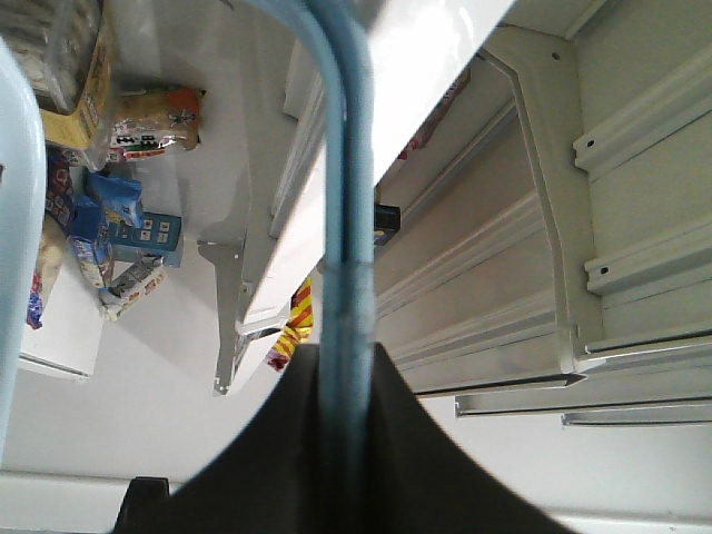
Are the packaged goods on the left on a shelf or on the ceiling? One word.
Shelf

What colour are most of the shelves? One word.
White

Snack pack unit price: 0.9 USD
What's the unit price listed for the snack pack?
The snack pack's unit price is 0.9 USD.

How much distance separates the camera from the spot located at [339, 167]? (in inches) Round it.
4

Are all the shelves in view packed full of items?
No, much of the shelving is empty.

